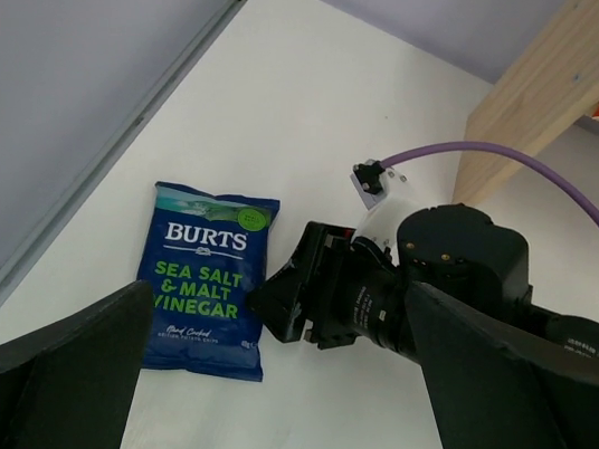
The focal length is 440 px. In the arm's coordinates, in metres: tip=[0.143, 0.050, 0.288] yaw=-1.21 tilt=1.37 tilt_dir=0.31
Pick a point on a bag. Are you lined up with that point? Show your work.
Bag: pixel (203, 259)
Going straight down, the gripper lands at: (216, 403)
Error right in the image ≈ -0.025 m
Error up in the image ≈ 0.127 m
Image right, in the arm's axes = (cos(yaw), sin(yaw)) = (cos(-1.21), sin(-1.21)) = (0.353, -0.936)
Image up, in the arm's axes = (-sin(yaw), cos(yaw)) = (0.936, 0.353)
Move = error right × image right + error up × image up = -0.025 × (0.353, -0.936) + 0.127 × (0.936, 0.353) = (0.110, 0.068) m
Target = tip + move = (0.143, 0.050) + (0.110, 0.068) = (0.253, 0.118) m
Distance to move = √(0.110² + 0.068²) = 0.129 m
Lined up (within 0.02 m)? 0.129 ≥ 0.02, so no
